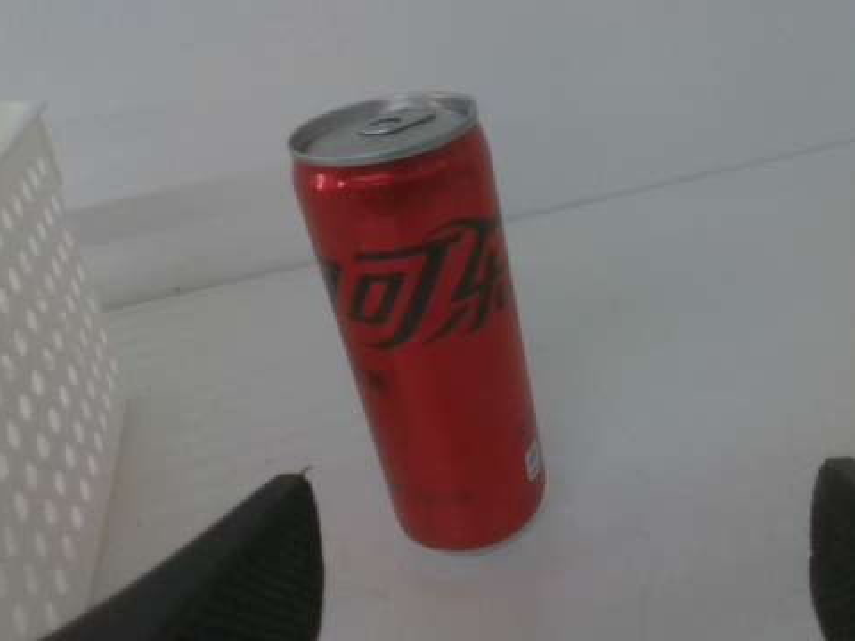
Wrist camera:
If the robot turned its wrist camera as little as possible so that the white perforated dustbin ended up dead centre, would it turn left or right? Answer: Left.
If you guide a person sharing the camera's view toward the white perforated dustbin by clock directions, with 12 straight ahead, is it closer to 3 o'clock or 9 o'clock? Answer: 9 o'clock.
